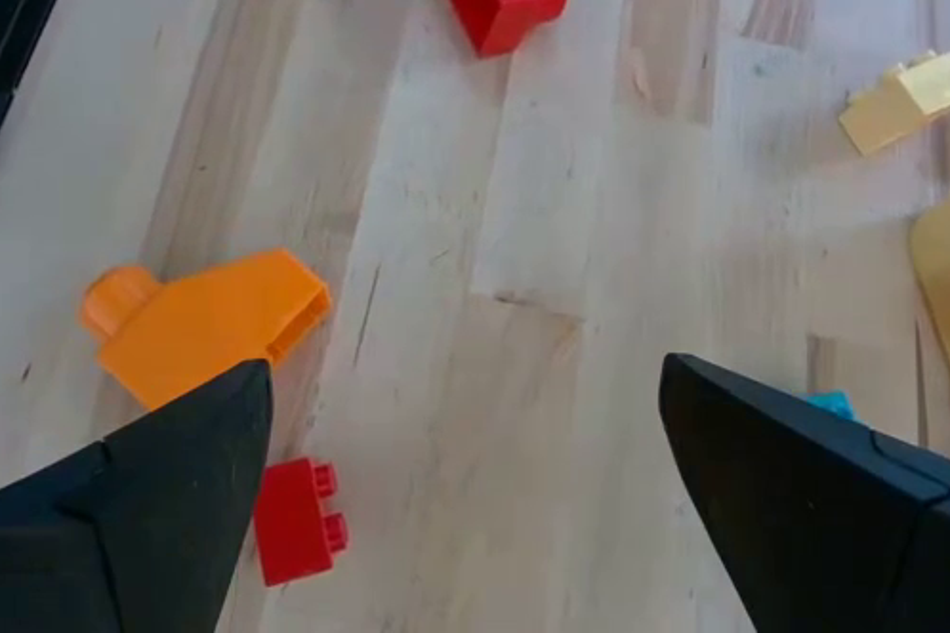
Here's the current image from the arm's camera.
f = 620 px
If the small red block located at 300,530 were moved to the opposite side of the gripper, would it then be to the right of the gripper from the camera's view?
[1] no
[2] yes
2
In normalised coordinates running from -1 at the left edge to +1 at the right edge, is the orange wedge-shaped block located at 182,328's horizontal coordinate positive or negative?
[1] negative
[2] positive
1
